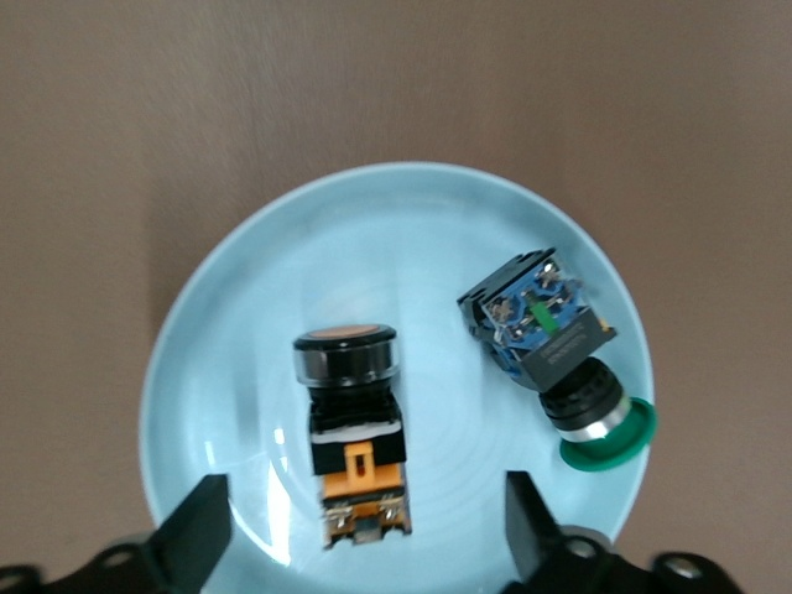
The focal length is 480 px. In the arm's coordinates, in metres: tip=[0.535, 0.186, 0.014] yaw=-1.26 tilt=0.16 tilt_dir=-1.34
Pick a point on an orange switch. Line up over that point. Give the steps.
Orange switch: at (353, 427)
Spot straight below the gripper: (369, 483)
Error right in the image ~ -0.006 m
Error up in the image ~ 0.024 m
Image right, in the arm's axes = (cos(yaw), sin(yaw)) = (cos(-1.26), sin(-1.26)) = (0.306, -0.952)
Image up, in the arm's axes = (-sin(yaw), cos(yaw)) = (0.952, 0.306)
Move = error right * image right + error up * image up = -0.006 * (0.306, -0.952) + 0.024 * (0.952, 0.306) = (0.021, 0.013) m
Goal = tip + move = (0.535, 0.186) + (0.021, 0.013) = (0.556, 0.199) m
Distance to move = sqrt(0.021**2 + 0.013**2) = 0.025 m
Lined up before moving (within 0.02 m)? 0.025 >= 0.02, so no
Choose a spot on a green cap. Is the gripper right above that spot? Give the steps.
Green cap: at (618, 443)
Spot straight below the gripper: (369, 483)
Error right in the image ~ 0.090 m
Error up in the image ~ 0.008 m
Image right, in the arm's axes = (cos(yaw), sin(yaw)) = (cos(-1.26), sin(-1.26)) = (0.306, -0.952)
Image up, in the arm's axes = (-sin(yaw), cos(yaw)) = (0.952, 0.306)
Move = error right * image right + error up * image up = 0.090 * (0.306, -0.952) + 0.008 * (0.952, 0.306) = (0.035, -0.083) m
Goal = tip + move = (0.535, 0.186) + (0.035, -0.083) = (0.570, 0.103) m
Distance to move = sqrt(0.035**2 + (-0.083)**2) = 0.090 m
Lined up (within 0.02 m)? 0.090 >= 0.02, so no
